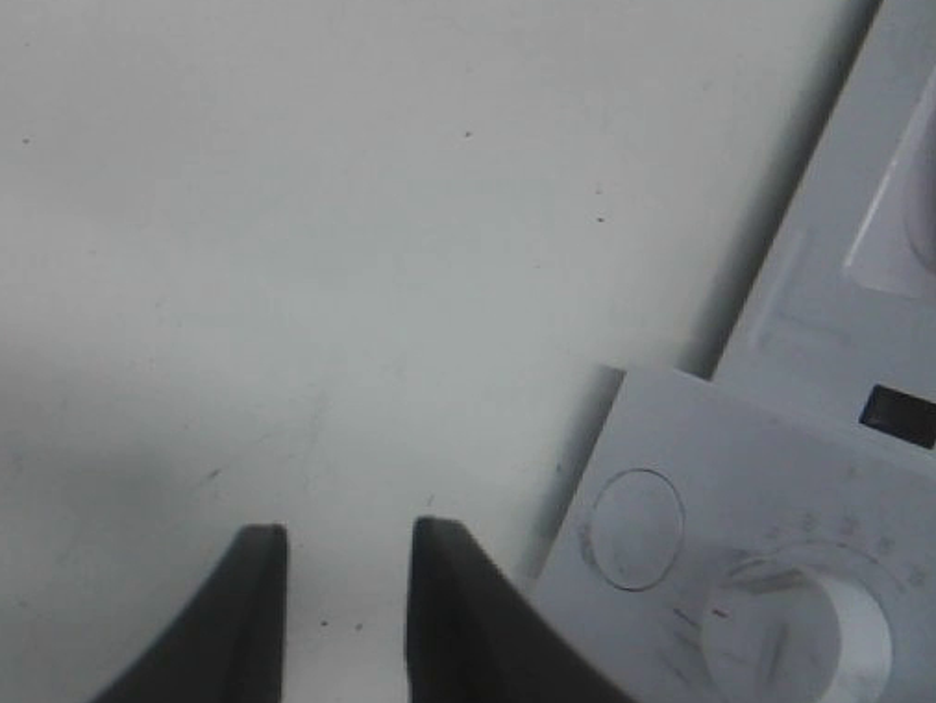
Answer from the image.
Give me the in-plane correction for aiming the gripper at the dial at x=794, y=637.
right: 99 mm, then down: 60 mm
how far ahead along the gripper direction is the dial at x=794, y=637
66 mm
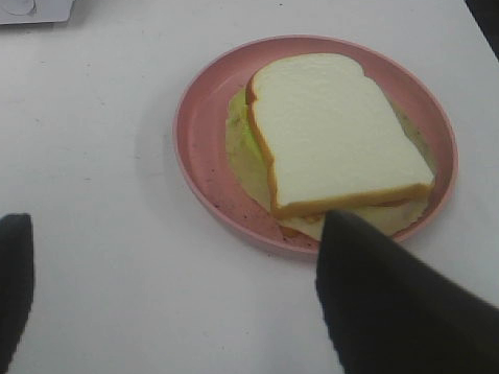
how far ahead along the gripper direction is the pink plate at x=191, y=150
286 mm
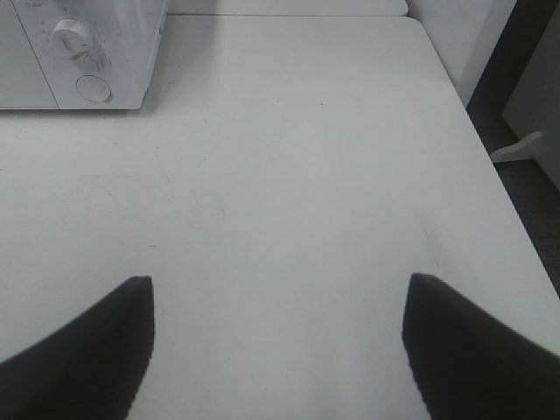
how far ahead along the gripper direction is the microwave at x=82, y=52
356 mm
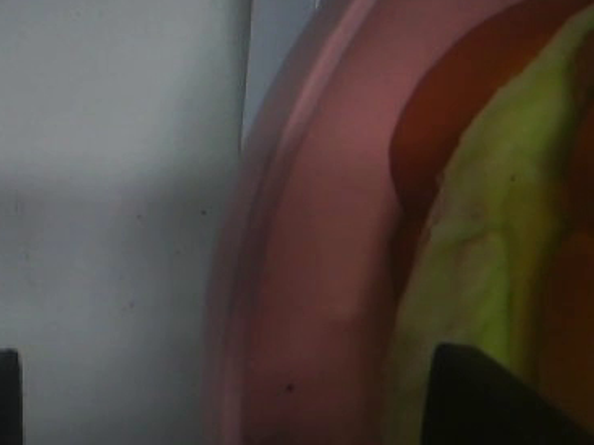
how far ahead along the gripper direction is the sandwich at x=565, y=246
46 mm
